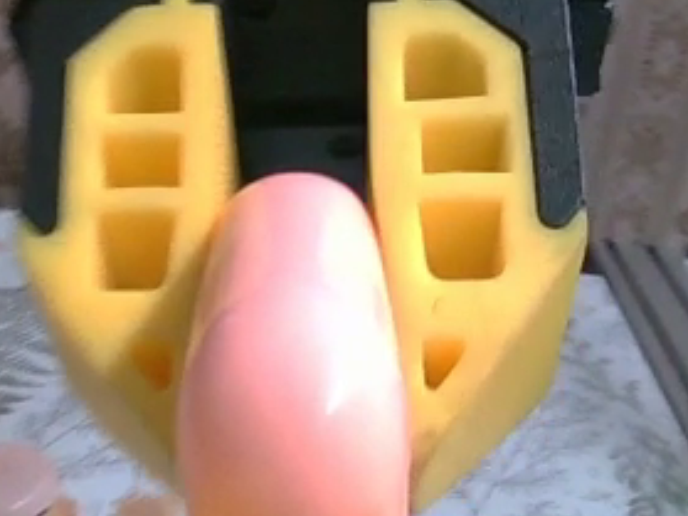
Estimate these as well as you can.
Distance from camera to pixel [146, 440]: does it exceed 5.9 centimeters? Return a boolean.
true
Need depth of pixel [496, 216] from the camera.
I'd say 12.0 centimeters.
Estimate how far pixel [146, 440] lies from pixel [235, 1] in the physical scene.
7.5 centimeters
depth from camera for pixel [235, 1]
15.2 centimeters from the camera.
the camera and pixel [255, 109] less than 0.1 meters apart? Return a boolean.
false
